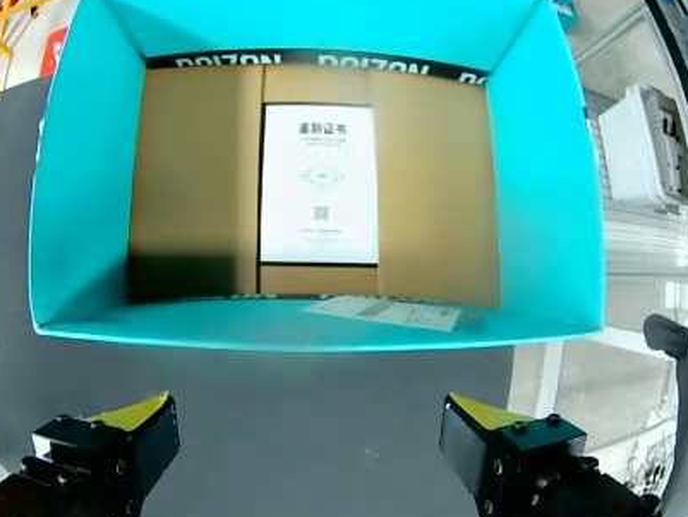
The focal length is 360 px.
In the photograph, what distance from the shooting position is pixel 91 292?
249mm

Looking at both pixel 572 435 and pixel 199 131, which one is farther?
pixel 199 131

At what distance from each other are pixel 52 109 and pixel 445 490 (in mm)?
535

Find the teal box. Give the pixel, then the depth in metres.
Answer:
(311, 145), 0.348 metres

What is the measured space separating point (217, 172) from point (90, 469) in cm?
32.1

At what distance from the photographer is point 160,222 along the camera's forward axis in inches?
12.91

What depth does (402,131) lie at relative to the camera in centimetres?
35.5

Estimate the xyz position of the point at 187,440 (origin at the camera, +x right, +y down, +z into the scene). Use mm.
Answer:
(-165, 196, 328)

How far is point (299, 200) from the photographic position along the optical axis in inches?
13.61

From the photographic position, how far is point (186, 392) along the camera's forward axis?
1.086 feet

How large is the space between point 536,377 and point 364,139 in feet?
2.118

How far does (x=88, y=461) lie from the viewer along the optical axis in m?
0.054

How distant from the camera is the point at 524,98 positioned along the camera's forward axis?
292mm

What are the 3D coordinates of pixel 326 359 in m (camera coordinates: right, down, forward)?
(-0.016, 0.099, 0.345)

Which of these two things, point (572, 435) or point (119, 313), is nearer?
point (572, 435)

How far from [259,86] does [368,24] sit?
0.427 ft

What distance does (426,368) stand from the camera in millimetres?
353
